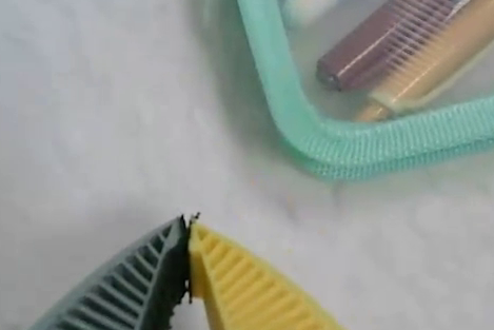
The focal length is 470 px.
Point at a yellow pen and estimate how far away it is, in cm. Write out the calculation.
Position in the image: (422, 72)
Opposite edges: (453, 18), (482, 52)
Apparent span = sqrt((482 - 453)**2 + (52 - 18)**2) = 45 px
Physical span ~ 1.3 cm
Distance from the camera = focal length * physical span / apparent span = 470 * 1.3 / 45 = 13.6 cm
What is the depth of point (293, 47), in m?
0.148
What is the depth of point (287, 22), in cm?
14.8
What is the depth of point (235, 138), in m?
0.148
